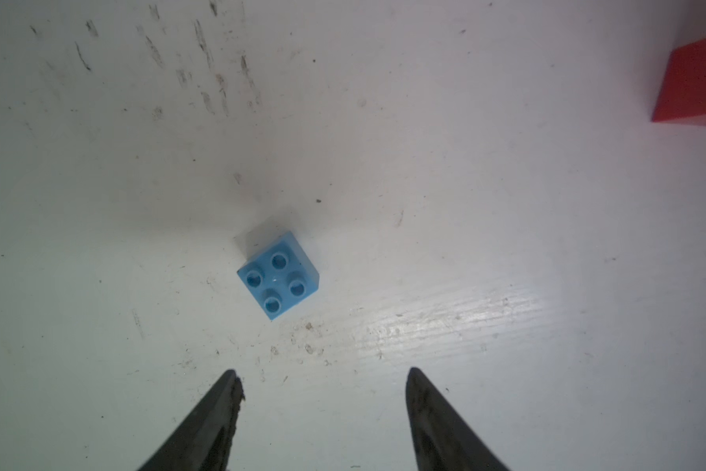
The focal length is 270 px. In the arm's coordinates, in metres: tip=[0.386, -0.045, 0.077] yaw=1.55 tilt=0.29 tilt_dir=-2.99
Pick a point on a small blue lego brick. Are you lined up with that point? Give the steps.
Small blue lego brick: at (279, 276)
Where the gripper would land: (330, 299)
Offset right in the image ≈ -0.025 m
Offset up in the image ≈ 0.020 m
Image right, in the arm's axes = (cos(yaw), sin(yaw)) = (cos(1.55), sin(1.55)) = (0.021, 1.000)
Image up, in the arm's axes = (-sin(yaw), cos(yaw)) = (-1.000, 0.021)
Move = offset right × image right + offset up × image up = -0.025 × (0.021, 1.000) + 0.020 × (-1.000, 0.021) = (-0.021, -0.025) m
Target = tip + move = (0.386, -0.045) + (-0.021, -0.025) = (0.365, -0.070) m
Length of the move = √((-0.021)² + (-0.025)²) = 0.033 m
Lined up (within 0.02 m)? 0.033 ≥ 0.02, so no
